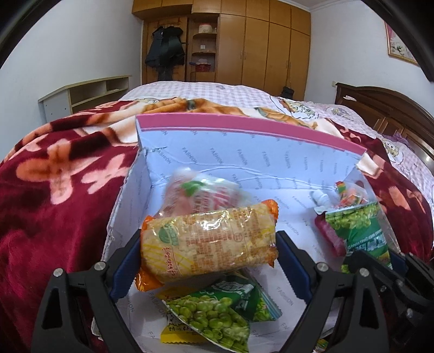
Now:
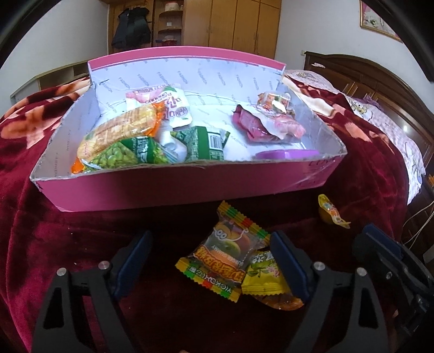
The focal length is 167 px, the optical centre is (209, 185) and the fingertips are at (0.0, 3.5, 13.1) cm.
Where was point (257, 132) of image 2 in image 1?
[342, 250]
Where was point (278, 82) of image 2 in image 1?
[354, 167]
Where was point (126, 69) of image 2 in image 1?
[193, 138]
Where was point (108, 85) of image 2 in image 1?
[166, 154]
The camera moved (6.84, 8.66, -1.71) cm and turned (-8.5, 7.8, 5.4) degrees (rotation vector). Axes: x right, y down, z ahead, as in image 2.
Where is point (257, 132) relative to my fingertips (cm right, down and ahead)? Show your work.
Match in image 1: (342, 250)
Lens distortion: too large to triangulate
Estimated depth ≈ 15.5 cm
Right of the camera ≈ 4.7 cm
Down from the camera ≈ -5.3 cm
From the fingertips = (right, down, depth) - fingertips = (4.7, -5.3, 15.5) - (0.0, 3.5, 13.1) = (4.7, -8.8, 2.4) cm
Would the fingertips close on that exact spot? no
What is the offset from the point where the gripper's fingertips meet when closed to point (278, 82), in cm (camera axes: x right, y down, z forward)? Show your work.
Match in image 1: (354, 167)
Lens distortion: too large to triangulate
Estimated depth ≈ 20.3 cm
Right of the camera ≈ 10.5 cm
Down from the camera ≈ -15.8 cm
From the fingertips = (right, down, depth) - fingertips = (10.5, -15.8, 20.3) - (0.0, 3.5, 13.1) = (10.5, -19.3, 7.2) cm
Would the fingertips close on that exact spot? no
